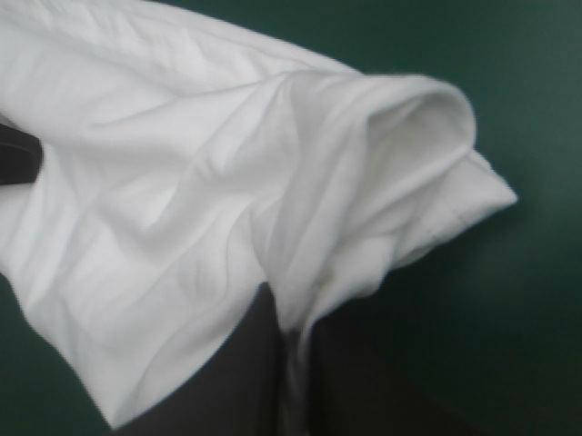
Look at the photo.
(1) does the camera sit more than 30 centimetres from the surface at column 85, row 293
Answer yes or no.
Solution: no
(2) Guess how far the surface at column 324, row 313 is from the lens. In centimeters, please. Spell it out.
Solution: ten centimetres
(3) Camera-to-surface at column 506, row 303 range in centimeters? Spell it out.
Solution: twelve centimetres
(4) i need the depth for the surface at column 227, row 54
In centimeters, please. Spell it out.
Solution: eighteen centimetres
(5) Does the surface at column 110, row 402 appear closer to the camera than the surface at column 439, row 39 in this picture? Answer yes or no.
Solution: no
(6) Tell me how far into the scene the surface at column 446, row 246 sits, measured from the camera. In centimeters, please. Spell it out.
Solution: thirteen centimetres
